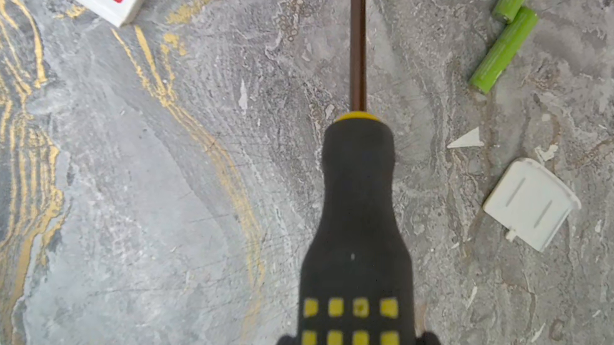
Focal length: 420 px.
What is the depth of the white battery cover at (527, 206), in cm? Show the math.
Actual span ≈ 3.8 cm
Edges: (507, 231), (554, 174)
Span in the image = √((554 − 507)² + (231 − 174)²) = 74 px
Depth = focal length × actual span ÷ span in the image = 420 × 3.8 ÷ 74 = 21.6 cm
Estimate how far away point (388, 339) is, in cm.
7.0
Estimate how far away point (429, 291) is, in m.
0.222
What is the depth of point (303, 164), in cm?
19.1
